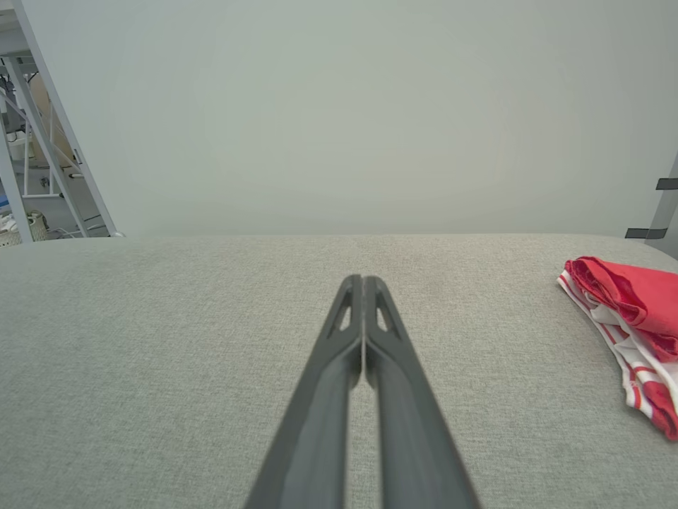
Q1. Which is further into the scene, the spot at 576,54 or the spot at 96,84?
A1. the spot at 96,84

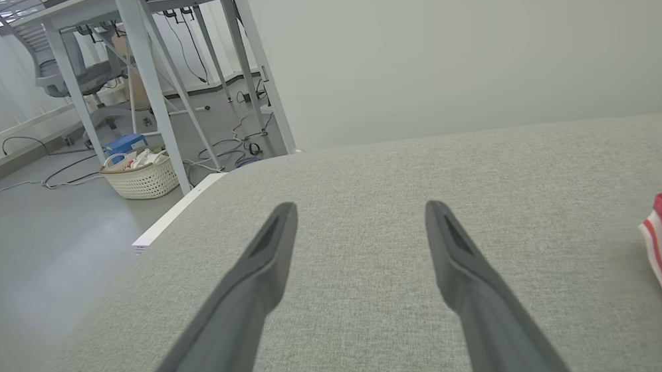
Q2. Which is further into the scene, the spot at 284,164 or the swivel chair at 50,76?
A2. the swivel chair at 50,76

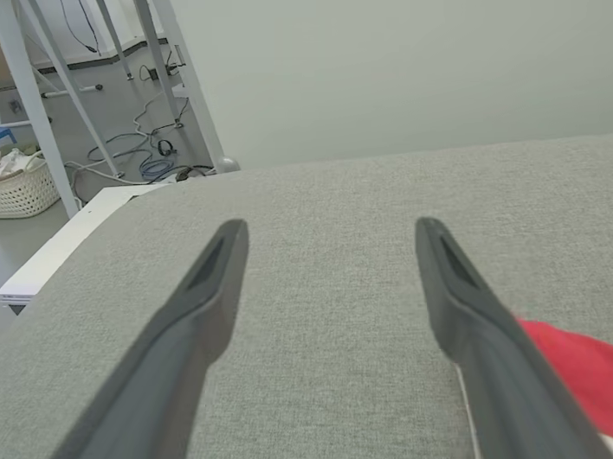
Q3. Which is further into the scene, the spot at 25,83 or the wicker basket at 9,187?
A3. the wicker basket at 9,187

